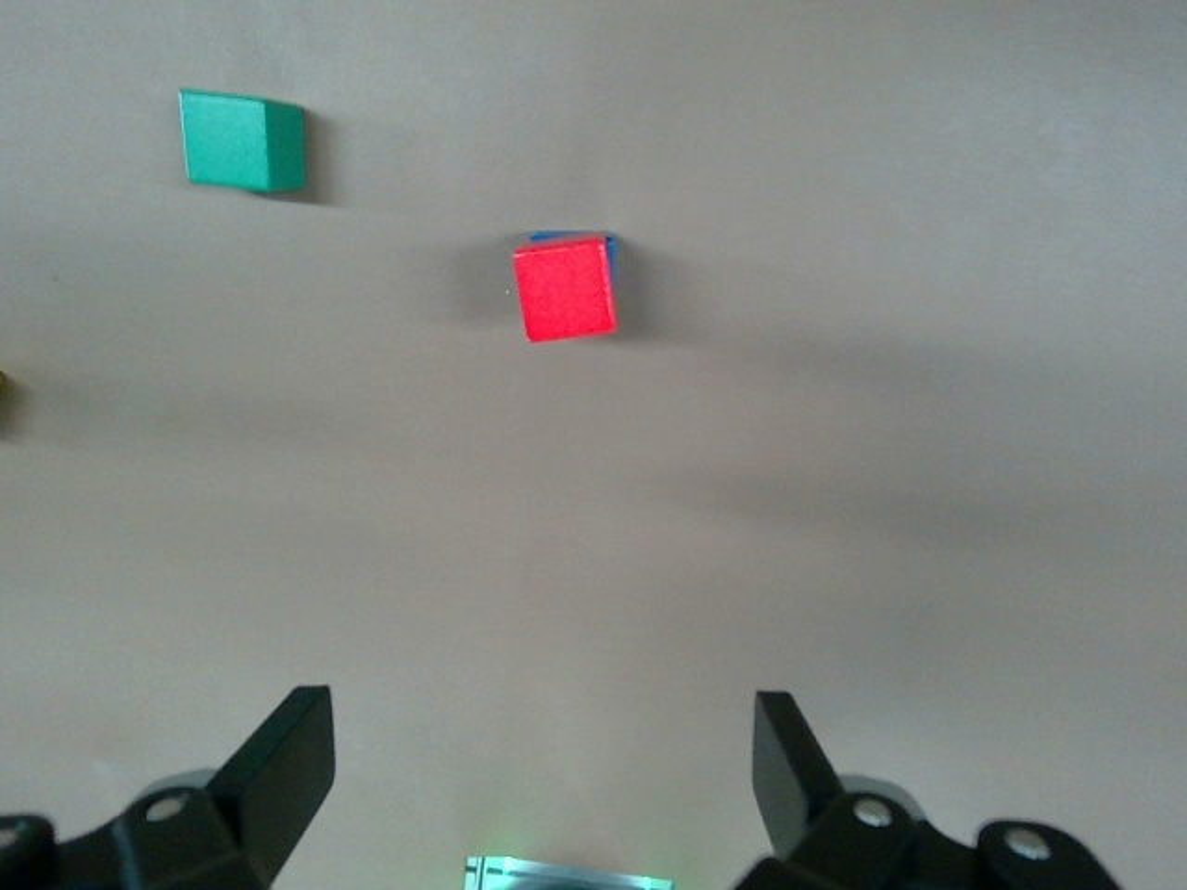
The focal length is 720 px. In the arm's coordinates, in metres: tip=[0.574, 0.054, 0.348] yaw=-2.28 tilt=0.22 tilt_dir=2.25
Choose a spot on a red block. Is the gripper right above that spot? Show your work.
Red block: pixel (562, 273)
Where the gripper would land: (597, 368)
Gap right in the image ≈ -0.015 m
Gap up in the image ≈ 0.073 m
Image right, in the arm's axes = (cos(yaw), sin(yaw)) = (cos(-2.28), sin(-2.28)) = (-0.651, -0.759)
Image up, in the arm's axes = (-sin(yaw), cos(yaw)) = (0.759, -0.651)
Move = gap right * image right + gap up * image up = -0.015 * (-0.651, -0.759) + 0.073 * (0.759, -0.651) = (0.065, -0.036) m
Target = tip + move = (0.574, 0.054) + (0.065, -0.036) = (0.639, 0.018) m
Distance to move = sqrt(0.065^2 + (-0.036)^2) = 0.074 m
Lined up (within 0.02 m)? 0.074 >= 0.02, so no
